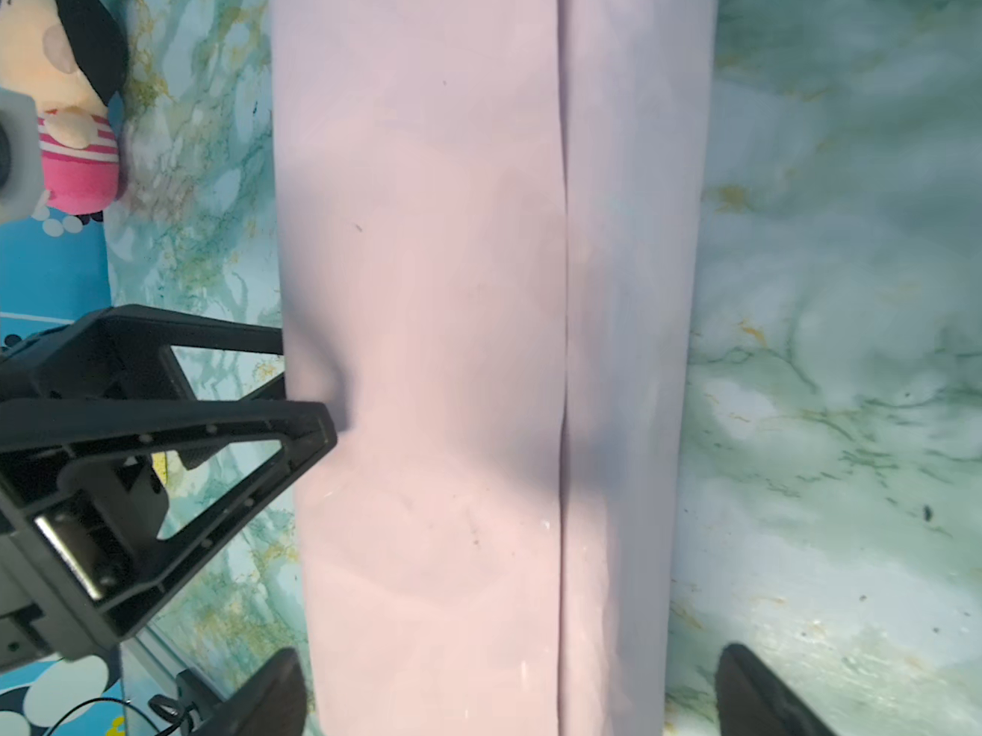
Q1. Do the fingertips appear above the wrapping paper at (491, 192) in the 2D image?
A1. No.

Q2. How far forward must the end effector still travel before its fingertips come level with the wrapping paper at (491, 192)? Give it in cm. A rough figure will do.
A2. The wrapping paper at (491, 192) is 7 centimeters ahead.

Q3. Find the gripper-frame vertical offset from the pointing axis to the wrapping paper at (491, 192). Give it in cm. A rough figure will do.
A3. Move the gripper 7 centimeters up.

